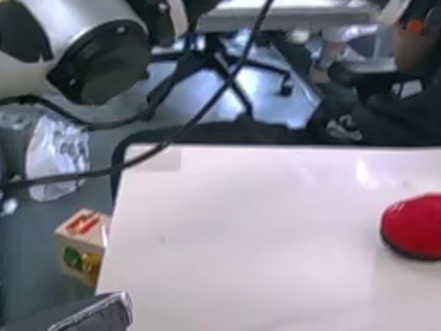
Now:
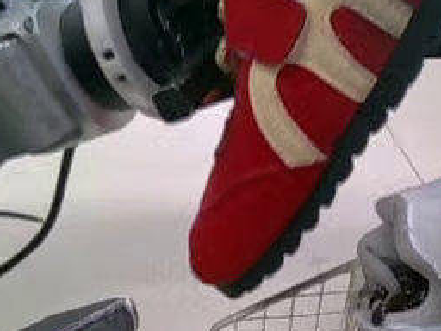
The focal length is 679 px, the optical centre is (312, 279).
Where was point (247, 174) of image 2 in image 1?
moved
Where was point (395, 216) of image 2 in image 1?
out of view
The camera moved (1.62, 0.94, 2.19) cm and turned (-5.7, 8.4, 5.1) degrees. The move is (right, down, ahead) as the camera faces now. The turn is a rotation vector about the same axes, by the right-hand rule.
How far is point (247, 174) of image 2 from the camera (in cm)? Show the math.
Match in image 1: it moved, so can't triangulate
Depth by eye ~ 22.6 cm
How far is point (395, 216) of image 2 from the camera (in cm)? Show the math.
Match in image 1: out of view, so can't triangulate
Depth by eye ~ 22.6 cm
